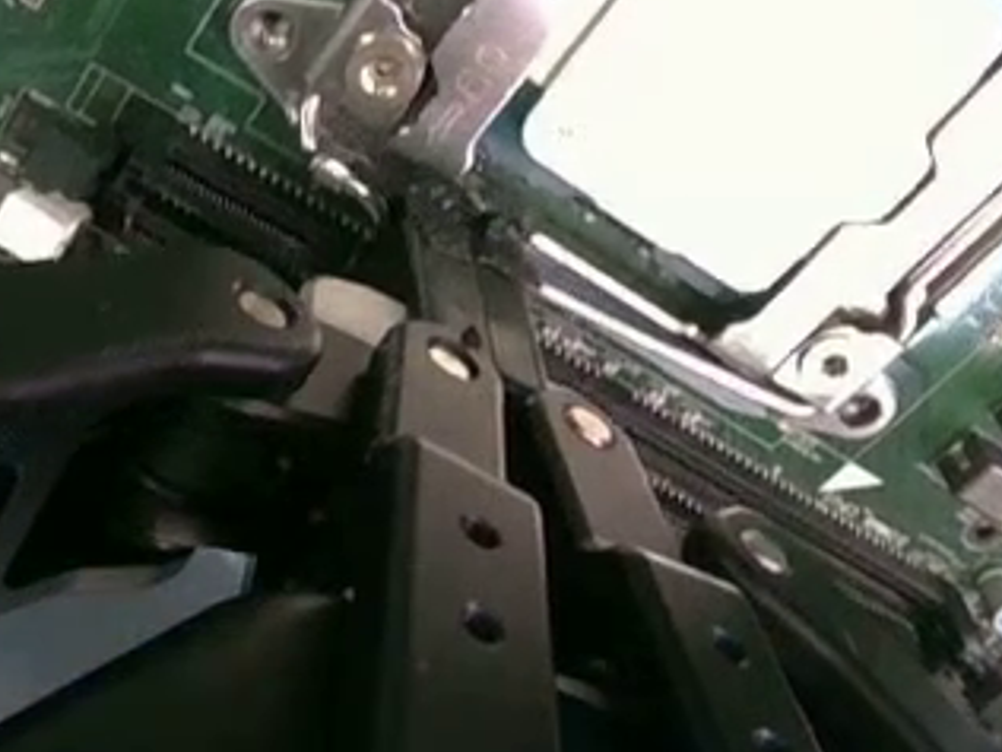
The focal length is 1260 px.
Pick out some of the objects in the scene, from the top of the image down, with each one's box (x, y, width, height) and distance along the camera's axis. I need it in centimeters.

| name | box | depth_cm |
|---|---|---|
| silver screw | [349, 32, 79, 70] | 14.1 |
| silver screw | [564, 403, 51, 48] | 12.6 |

